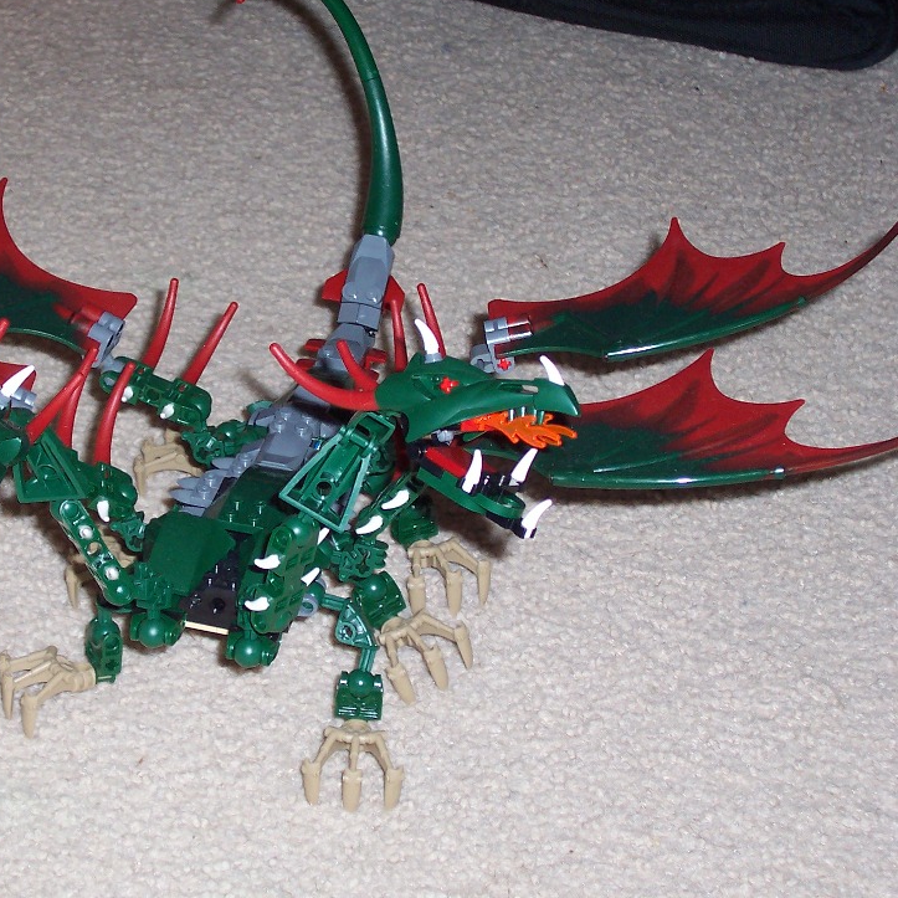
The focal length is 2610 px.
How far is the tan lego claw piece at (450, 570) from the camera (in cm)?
95.3
